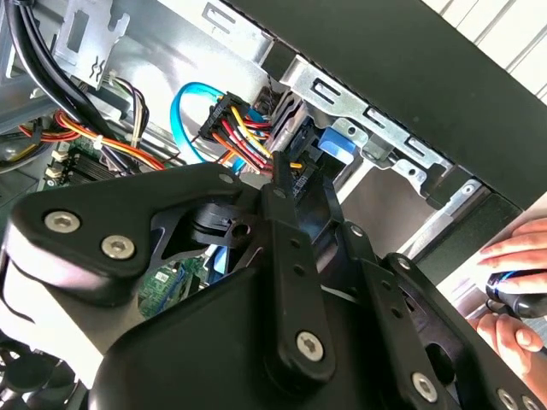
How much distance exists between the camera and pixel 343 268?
11.1cm

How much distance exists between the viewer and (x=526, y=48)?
0.911 ft

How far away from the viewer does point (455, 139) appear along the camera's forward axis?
133 millimetres

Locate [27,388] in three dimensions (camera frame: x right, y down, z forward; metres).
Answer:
(-0.226, 0.171, 0.309)

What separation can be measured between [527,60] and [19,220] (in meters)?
0.364

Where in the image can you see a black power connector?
(224, 117)

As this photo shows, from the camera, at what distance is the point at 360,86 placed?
125 millimetres

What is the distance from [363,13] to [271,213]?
75mm

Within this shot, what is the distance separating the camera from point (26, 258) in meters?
0.064

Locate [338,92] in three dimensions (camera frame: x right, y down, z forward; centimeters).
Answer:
(2.5, -4.2, 12.9)

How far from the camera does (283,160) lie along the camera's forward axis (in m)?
0.146

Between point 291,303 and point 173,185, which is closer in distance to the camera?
point 291,303

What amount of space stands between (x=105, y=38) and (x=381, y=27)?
189 mm

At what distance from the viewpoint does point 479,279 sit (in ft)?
1.254

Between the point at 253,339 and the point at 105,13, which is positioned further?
the point at 105,13

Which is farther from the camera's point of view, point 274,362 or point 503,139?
point 503,139

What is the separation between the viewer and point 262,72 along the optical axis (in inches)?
11.20

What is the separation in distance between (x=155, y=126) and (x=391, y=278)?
0.272m
